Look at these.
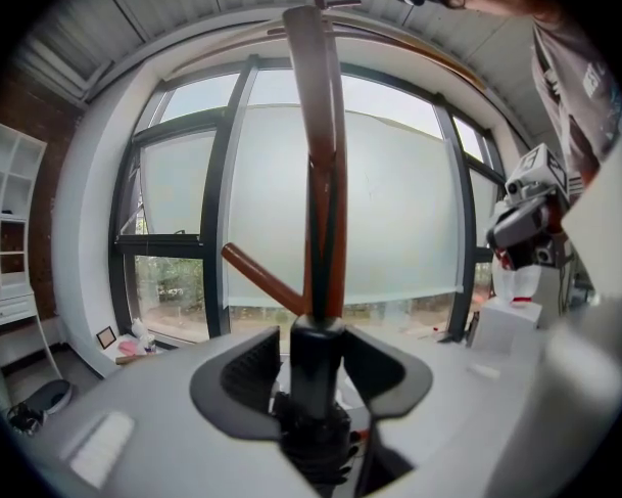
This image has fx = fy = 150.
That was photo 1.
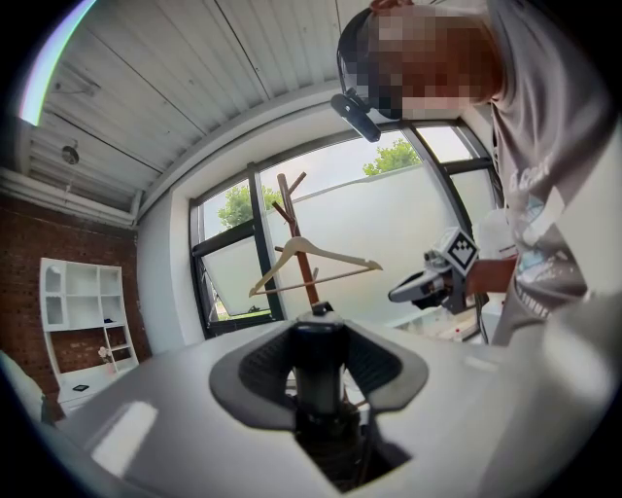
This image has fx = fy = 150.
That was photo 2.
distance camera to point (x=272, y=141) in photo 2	118.4cm
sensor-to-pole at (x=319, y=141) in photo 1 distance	10.3cm
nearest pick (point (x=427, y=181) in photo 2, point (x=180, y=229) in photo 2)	Point (x=427, y=181) in photo 2
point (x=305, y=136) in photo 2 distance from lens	123.4cm
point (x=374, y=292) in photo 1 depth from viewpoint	88.3cm
